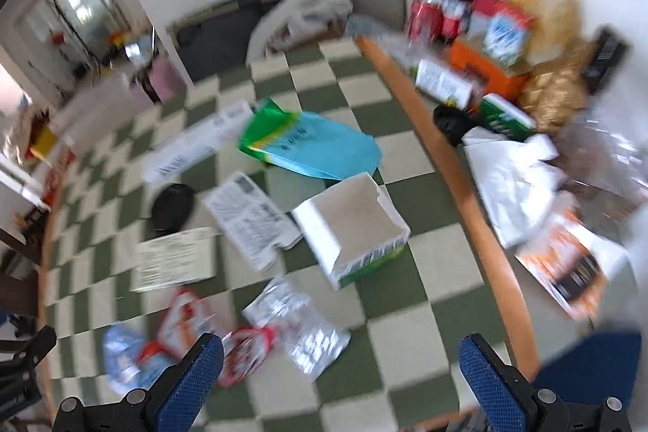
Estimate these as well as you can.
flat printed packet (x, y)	column 250, row 219
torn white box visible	Yes.
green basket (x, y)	Not visible.
